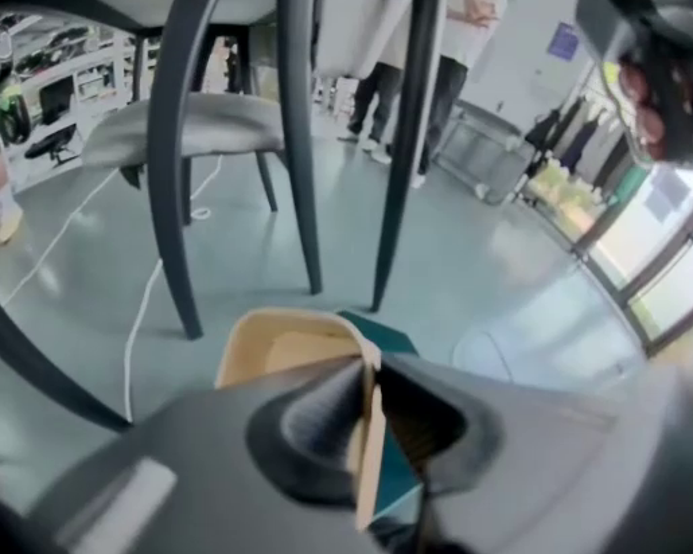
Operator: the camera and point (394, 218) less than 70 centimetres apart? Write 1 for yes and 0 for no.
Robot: 1
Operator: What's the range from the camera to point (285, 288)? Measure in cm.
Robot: Looks like 58 centimetres.
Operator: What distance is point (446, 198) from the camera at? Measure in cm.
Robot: Looks like 131 centimetres.
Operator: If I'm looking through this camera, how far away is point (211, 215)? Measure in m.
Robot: Its depth is about 0.70 metres.
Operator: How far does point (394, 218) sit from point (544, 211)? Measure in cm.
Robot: I'd say 258 centimetres.
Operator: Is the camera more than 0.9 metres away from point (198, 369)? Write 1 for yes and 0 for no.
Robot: 0
